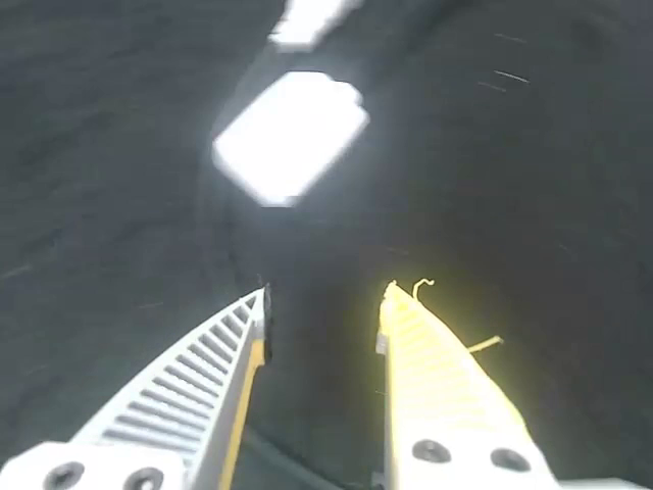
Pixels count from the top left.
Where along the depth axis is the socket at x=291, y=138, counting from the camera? 17.4 centimeters
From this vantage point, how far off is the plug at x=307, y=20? 20.7 centimeters
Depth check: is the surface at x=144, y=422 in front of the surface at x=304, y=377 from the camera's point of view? yes
